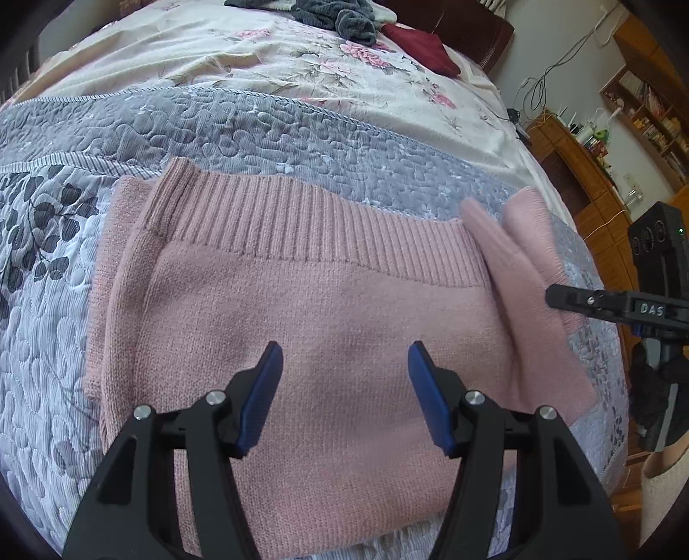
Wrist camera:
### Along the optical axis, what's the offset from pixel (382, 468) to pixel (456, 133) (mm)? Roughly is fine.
Around 330 millimetres

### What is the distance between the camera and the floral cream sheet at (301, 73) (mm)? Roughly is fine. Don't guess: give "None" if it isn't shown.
Around 355 millimetres

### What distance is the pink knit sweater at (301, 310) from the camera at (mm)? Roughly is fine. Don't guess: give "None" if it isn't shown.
Around 158 millimetres

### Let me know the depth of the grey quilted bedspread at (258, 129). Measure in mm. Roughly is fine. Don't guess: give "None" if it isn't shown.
Around 246 millimetres

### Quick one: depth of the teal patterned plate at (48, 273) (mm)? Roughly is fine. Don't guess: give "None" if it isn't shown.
None

